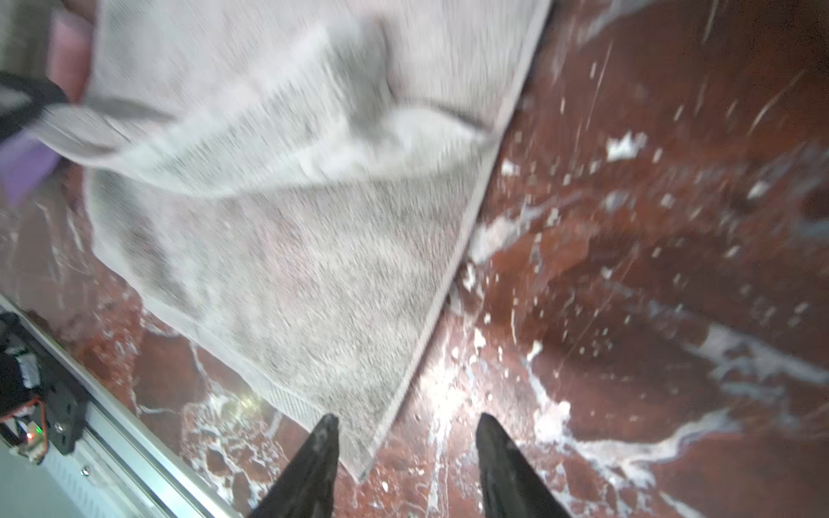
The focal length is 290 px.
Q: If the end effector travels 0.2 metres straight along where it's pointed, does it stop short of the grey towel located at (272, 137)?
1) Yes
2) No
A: 2
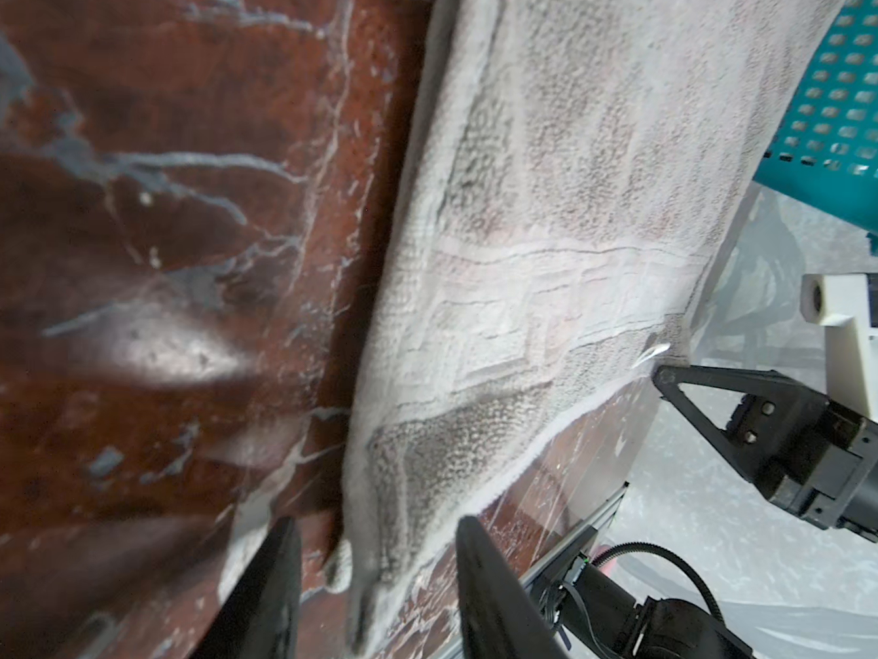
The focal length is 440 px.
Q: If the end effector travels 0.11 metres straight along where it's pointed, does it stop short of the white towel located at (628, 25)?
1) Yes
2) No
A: 2
